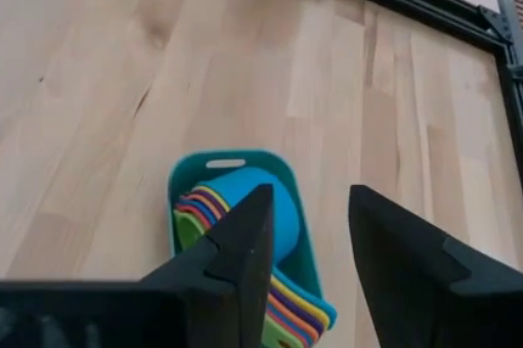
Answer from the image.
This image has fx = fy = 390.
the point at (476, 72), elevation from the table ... 0 mm
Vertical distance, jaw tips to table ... 245 mm
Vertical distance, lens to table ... 339 mm
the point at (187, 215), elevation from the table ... 55 mm
